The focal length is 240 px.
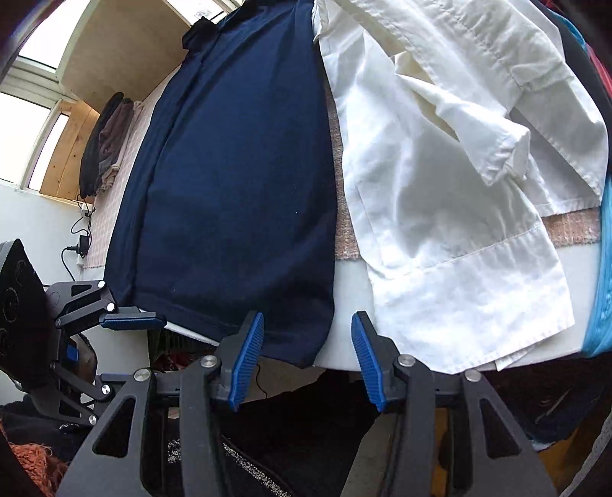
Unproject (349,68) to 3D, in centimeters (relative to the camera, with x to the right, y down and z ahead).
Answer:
(4.0, -18.1, 17.1)

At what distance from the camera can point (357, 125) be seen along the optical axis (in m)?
0.16

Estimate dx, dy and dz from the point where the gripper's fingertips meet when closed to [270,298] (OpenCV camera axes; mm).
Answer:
(-28, -6, 41)

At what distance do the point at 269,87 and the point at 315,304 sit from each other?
0.23 meters

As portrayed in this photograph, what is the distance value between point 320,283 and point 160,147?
33.7cm

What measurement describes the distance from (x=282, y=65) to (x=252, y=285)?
0.25 metres

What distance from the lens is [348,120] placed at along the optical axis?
0.17m

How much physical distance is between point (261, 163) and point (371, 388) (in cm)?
18.7

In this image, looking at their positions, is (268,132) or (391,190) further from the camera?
(268,132)

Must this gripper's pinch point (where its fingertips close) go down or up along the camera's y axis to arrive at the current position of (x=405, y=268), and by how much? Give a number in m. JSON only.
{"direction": "up", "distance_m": 0.029}

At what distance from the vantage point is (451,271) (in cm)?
12.4

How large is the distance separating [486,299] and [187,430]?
0.15 metres

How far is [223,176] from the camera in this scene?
0.700 feet

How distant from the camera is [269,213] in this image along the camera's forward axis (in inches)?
7.17

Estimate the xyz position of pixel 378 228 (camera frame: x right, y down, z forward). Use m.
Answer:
(0.047, -0.019, 0.151)

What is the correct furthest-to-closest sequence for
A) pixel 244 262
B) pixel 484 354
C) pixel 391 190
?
pixel 244 262 → pixel 391 190 → pixel 484 354

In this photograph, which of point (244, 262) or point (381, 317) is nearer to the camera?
point (381, 317)

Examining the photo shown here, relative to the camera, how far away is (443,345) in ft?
0.39

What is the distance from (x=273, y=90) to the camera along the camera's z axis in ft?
0.68

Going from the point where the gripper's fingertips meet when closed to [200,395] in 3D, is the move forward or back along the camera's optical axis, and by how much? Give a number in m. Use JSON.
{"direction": "back", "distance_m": 0.072}

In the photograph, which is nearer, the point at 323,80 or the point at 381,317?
the point at 381,317

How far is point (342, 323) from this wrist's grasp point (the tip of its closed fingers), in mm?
36

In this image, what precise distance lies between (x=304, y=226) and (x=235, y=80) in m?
0.25

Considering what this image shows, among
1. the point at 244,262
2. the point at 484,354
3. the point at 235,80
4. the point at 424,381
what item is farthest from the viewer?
the point at 235,80

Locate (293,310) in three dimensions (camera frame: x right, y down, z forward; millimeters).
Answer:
(-10, 39, 166)

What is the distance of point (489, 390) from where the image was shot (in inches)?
2.08

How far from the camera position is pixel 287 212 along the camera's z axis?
17.5cm
